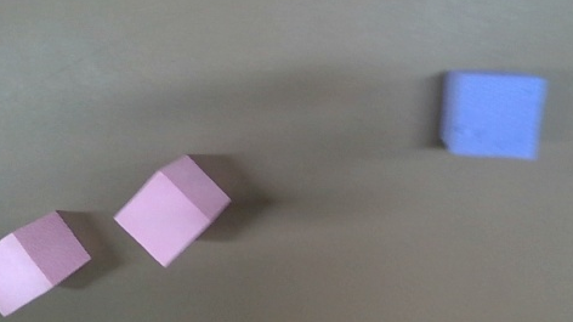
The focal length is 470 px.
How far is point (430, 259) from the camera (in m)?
0.435
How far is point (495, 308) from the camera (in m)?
0.442
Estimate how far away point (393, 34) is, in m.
0.389
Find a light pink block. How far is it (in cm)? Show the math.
Location: (37, 256)
Opposite edges: (8, 234), (46, 291)
Span in pixels = √((46 − 8)² + (291 − 234)²) = 69 px
Actual span ≈ 5.9 cm
Depth = focal length × actual span ÷ span in pixels = 470 × 5.9 ÷ 69 = 40.2 cm
